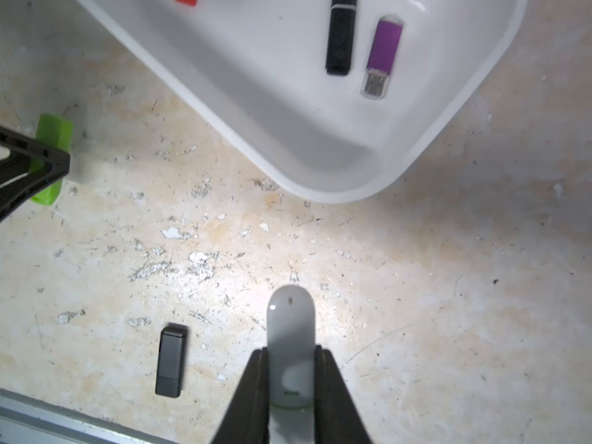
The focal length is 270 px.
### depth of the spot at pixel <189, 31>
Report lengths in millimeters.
189

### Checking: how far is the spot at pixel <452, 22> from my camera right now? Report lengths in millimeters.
190

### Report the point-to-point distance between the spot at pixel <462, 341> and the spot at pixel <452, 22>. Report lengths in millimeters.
220

